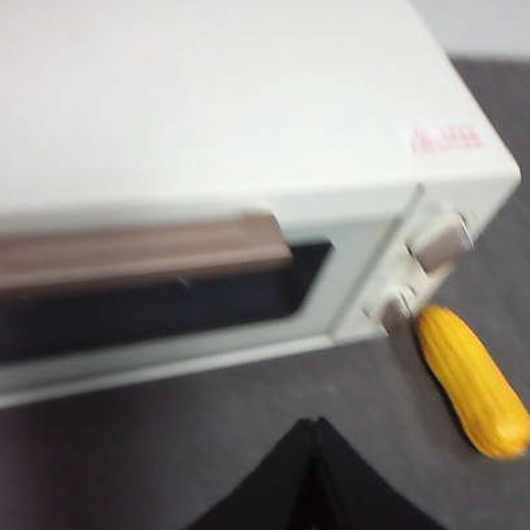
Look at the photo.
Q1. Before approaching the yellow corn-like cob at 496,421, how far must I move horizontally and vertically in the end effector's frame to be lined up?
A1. 0.133m to the right and 0.153m down

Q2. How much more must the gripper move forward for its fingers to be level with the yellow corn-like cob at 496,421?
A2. 0.277m

